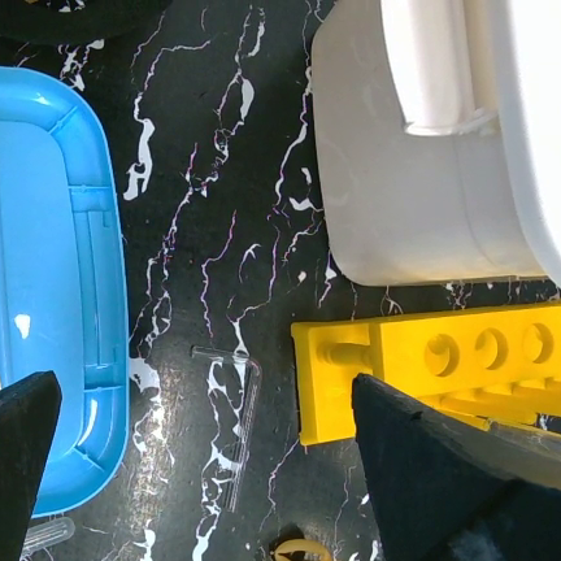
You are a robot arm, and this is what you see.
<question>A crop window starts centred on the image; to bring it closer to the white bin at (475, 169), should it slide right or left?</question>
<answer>right</answer>
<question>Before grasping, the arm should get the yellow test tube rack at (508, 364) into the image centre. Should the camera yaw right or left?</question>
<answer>right</answer>
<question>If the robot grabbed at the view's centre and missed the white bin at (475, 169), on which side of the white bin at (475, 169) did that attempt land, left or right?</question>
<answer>left</answer>
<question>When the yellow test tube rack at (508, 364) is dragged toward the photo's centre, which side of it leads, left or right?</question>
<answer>left</answer>
